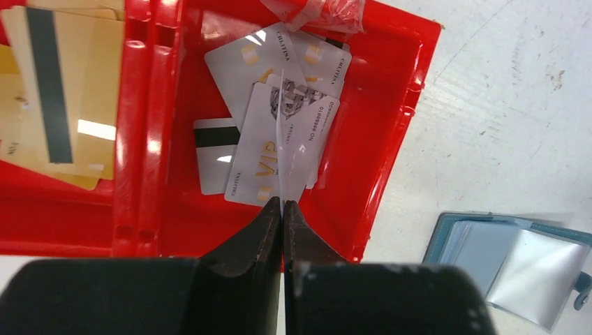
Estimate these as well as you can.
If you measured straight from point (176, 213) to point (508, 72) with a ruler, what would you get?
277 millimetres.
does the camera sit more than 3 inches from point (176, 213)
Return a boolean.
True
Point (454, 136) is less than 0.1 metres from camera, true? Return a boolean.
False
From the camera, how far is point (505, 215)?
295 millimetres.
